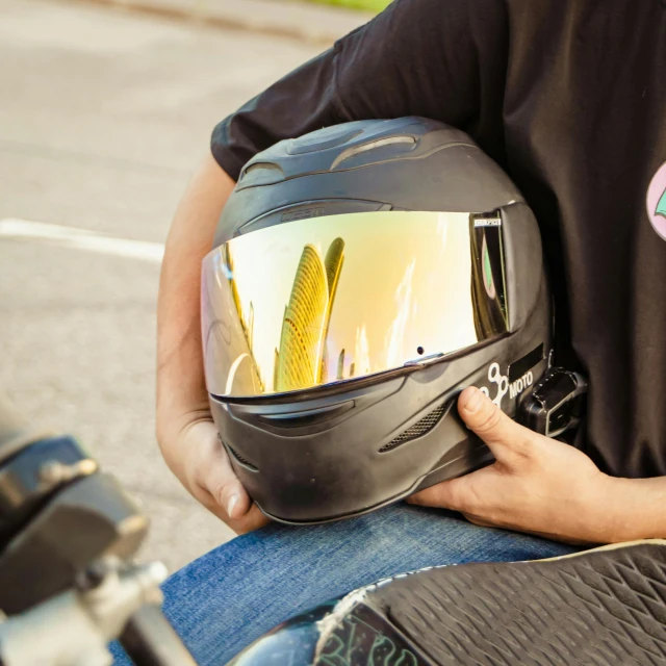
> How wide is the helmet shell, so I know how far to open the claw in m?
~0.242 metres
> Would a 0.4 metres slot accommodate the black helmet located at (367,314) widthwise?
yes
> Give me the range from the camera to the black helmet located at (367,314). Use m.
~0.935 metres
> What distance separates the helmet shell from the camera in m?
~0.945 metres
